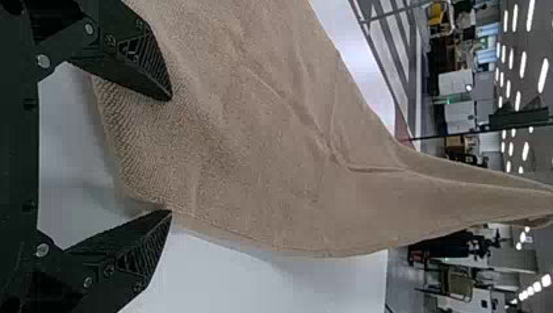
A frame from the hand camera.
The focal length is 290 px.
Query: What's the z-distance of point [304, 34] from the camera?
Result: about 383 millimeters
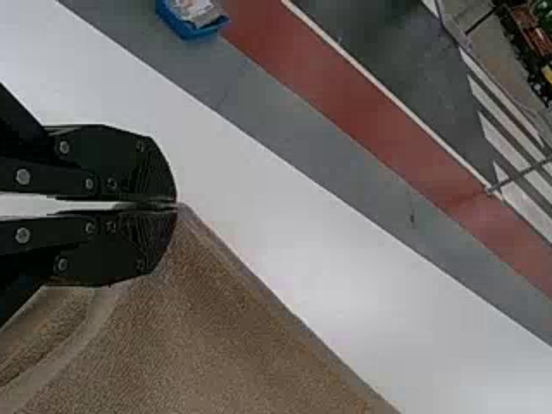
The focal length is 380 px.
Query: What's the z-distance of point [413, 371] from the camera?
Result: about 354 millimeters
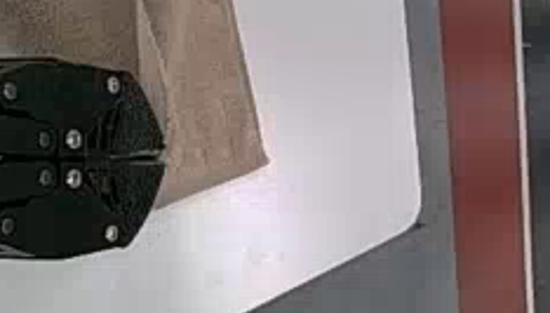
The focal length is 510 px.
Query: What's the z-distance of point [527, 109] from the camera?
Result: about 2871 millimeters
